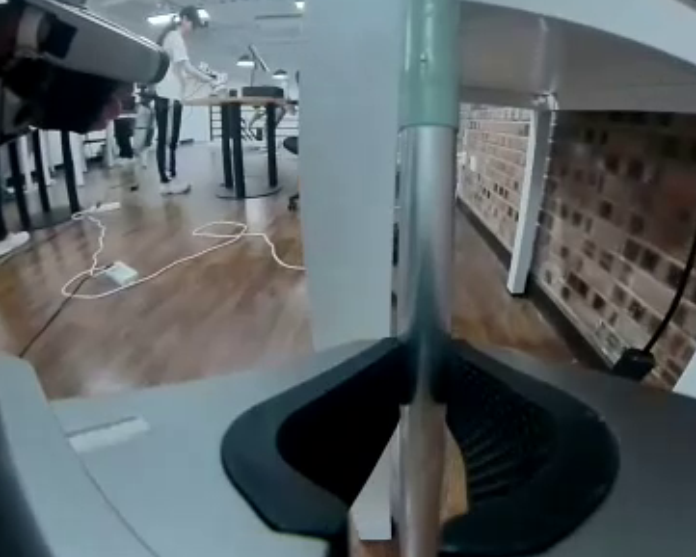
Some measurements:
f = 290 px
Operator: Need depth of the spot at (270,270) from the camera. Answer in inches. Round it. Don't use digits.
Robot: fifty inches
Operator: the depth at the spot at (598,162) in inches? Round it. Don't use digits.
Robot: twenty inches
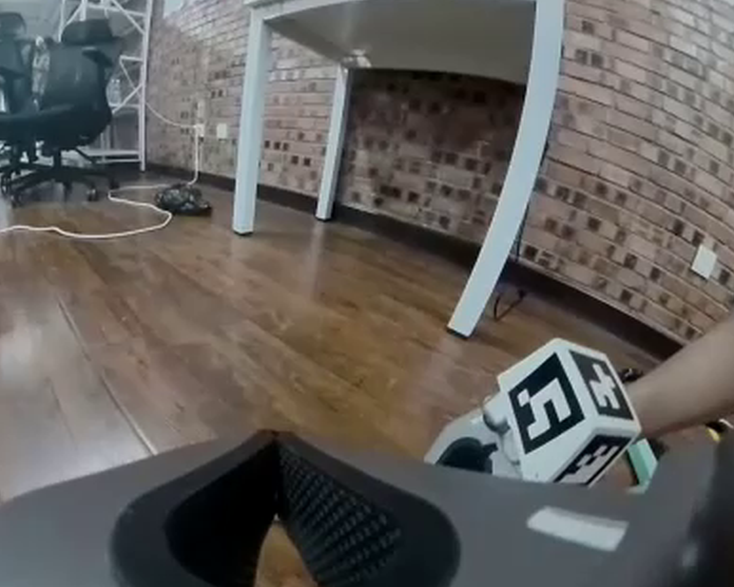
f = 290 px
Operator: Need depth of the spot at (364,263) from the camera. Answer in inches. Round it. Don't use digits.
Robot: thirty-six inches
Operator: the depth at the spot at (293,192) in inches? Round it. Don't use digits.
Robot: fifty-five inches
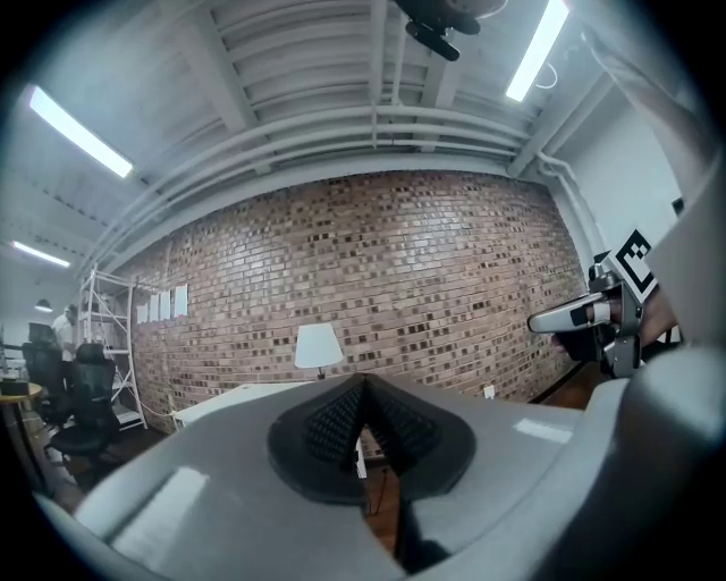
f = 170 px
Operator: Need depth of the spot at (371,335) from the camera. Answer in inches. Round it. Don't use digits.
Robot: forty-four inches
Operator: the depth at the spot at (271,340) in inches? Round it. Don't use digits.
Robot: forty-three inches
